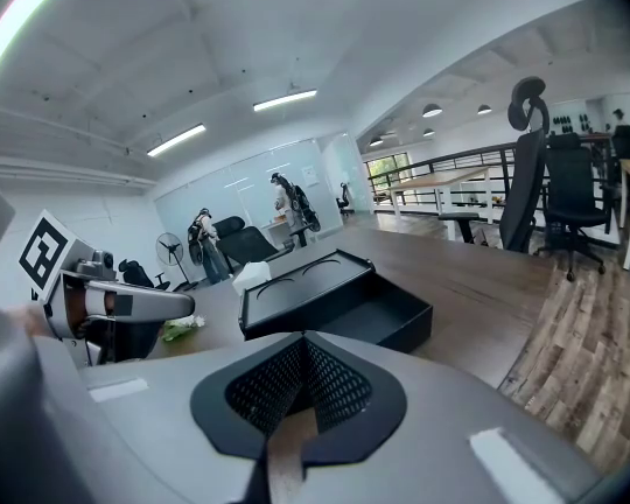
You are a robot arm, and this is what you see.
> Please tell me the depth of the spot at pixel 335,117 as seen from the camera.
I'd estimate 370 centimeters.
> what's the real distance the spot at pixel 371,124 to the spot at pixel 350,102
Somewhere around 92 centimeters.
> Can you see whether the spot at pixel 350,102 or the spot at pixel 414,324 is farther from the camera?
That would be the spot at pixel 350,102.
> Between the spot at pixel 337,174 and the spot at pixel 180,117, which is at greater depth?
The spot at pixel 337,174 is the farther one.
